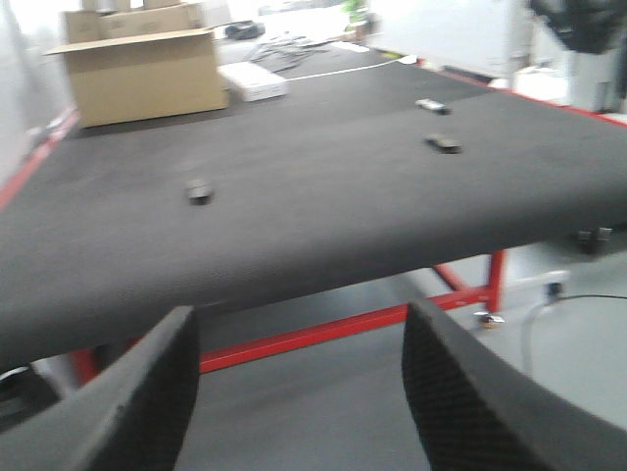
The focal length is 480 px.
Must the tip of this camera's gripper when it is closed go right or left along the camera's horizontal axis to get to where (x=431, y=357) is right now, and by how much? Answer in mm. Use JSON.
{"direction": "right", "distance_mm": 27}

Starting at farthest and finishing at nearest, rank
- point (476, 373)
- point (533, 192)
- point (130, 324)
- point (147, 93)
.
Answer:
point (147, 93), point (533, 192), point (130, 324), point (476, 373)

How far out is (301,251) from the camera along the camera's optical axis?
730 millimetres

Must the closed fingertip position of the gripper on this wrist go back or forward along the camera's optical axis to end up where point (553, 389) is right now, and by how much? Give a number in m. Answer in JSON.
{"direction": "forward", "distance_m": 0.483}

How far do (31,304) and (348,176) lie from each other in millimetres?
576

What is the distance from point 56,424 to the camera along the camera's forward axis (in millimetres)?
71

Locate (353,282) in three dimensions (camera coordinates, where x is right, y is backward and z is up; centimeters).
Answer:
(7.9, -74.3, -10.2)

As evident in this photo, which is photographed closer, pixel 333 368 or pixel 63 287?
pixel 63 287

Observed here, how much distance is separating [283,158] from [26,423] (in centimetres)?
101.5

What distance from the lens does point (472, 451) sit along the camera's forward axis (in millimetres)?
82

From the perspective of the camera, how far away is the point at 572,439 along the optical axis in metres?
0.066

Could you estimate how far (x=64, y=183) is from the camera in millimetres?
1017

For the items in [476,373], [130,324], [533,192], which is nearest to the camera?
[476,373]

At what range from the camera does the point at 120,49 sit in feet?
4.555

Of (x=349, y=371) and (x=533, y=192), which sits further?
(x=349, y=371)

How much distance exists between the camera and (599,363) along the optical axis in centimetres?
184.2

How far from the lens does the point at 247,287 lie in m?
0.701

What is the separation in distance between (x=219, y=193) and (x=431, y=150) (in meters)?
0.460

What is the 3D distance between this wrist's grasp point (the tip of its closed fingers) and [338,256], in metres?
0.614

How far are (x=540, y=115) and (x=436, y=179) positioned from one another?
0.470m

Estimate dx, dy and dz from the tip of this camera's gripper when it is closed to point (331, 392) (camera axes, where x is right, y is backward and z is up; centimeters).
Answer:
(11.1, -168.0, -62.2)

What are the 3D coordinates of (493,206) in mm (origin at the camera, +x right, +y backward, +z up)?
(313, -796, 15)

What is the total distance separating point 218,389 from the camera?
6.073ft

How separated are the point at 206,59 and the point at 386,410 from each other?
51.47 inches

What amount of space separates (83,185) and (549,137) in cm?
97.7

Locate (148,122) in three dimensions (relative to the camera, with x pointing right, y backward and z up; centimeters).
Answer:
(-46.3, -148.0, 28.3)

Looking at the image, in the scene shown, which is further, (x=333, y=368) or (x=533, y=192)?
(x=333, y=368)
